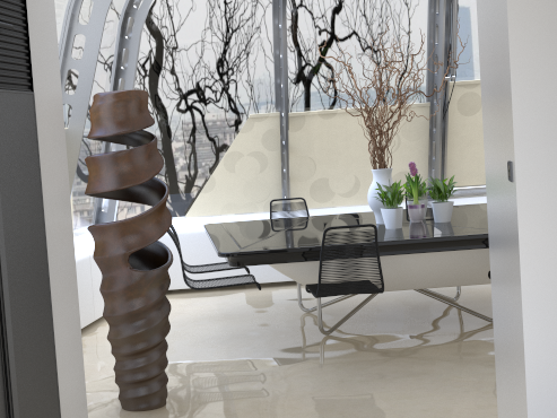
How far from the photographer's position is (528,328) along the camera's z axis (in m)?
3.51

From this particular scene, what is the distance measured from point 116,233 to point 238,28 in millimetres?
4835

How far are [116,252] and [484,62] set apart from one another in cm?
220

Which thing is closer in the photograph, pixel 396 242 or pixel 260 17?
pixel 396 242

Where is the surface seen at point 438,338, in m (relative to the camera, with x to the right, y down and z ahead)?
(1.12, 0.92, 7.26)

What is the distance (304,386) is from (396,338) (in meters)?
1.46

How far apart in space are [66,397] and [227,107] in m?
5.65

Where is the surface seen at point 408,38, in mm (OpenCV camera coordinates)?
(1277, -1689, 10188)

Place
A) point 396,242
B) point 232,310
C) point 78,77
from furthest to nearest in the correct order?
point 232,310, point 78,77, point 396,242

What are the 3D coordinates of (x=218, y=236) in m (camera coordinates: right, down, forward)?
(-0.47, 0.22, 7.84)

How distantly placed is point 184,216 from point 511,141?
23.6 feet

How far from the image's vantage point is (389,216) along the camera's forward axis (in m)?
7.57

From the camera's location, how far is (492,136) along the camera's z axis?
4410 millimetres

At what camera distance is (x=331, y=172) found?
10.5 metres

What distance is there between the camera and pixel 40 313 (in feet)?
15.0

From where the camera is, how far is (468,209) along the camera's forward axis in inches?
348

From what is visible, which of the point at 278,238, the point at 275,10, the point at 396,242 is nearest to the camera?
the point at 396,242

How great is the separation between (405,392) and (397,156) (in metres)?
4.99

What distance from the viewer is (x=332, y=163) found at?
1047 cm

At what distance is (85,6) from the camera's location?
854 cm

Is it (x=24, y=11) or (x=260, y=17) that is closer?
(x=24, y=11)

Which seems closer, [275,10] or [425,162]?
[275,10]

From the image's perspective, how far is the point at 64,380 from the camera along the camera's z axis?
193 inches
